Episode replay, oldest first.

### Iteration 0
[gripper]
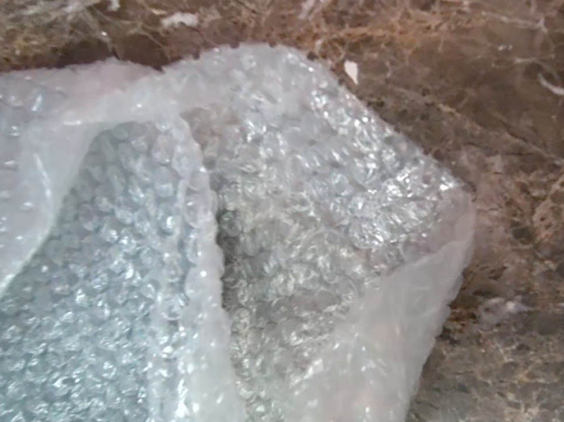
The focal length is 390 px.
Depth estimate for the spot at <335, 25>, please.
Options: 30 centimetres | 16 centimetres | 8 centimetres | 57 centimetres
16 centimetres
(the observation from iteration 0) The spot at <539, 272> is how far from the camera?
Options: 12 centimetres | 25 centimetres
12 centimetres
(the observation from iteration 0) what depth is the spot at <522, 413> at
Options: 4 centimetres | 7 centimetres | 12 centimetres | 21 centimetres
12 centimetres

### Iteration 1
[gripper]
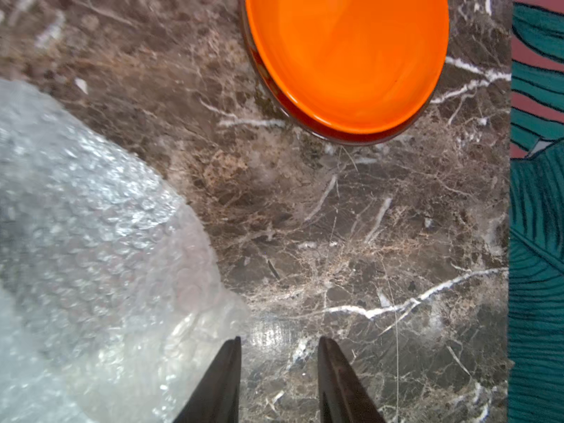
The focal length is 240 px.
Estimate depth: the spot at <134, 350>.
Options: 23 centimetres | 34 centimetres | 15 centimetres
15 centimetres
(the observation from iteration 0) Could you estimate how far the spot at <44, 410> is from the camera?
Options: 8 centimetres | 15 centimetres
15 centimetres
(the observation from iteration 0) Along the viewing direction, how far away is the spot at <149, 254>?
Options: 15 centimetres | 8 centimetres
15 centimetres

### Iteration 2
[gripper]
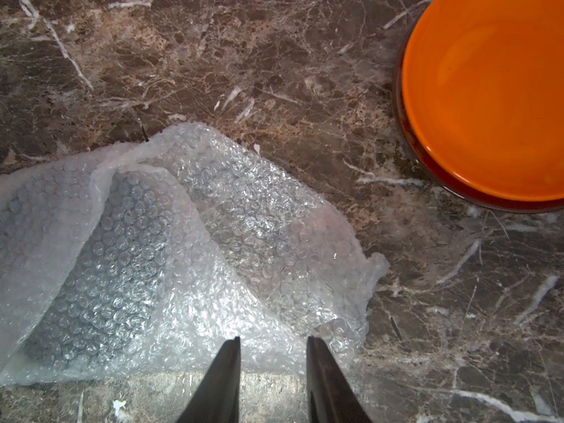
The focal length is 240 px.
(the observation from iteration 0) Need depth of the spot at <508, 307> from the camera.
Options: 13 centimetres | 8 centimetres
13 centimetres
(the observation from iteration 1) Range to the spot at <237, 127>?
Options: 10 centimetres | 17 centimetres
17 centimetres
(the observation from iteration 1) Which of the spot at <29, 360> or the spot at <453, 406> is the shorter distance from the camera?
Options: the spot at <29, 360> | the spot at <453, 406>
the spot at <29, 360>
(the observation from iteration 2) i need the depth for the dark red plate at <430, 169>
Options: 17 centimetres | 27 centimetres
17 centimetres
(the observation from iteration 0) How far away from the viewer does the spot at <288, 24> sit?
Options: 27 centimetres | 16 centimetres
16 centimetres
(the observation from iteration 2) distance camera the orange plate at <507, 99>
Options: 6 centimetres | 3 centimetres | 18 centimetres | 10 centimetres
18 centimetres
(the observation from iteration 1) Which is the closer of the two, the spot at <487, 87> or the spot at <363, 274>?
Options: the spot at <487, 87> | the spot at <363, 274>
the spot at <363, 274>
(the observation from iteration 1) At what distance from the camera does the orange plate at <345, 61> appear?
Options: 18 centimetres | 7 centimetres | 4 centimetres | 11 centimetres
18 centimetres
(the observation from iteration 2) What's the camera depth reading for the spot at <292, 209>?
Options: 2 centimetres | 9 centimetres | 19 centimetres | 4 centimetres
19 centimetres
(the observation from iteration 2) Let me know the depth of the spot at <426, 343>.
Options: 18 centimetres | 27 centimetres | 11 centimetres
18 centimetres
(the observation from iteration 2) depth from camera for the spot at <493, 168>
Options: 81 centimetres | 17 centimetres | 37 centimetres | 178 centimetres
17 centimetres
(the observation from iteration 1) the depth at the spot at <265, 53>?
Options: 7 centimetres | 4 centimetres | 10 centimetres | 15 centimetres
15 centimetres
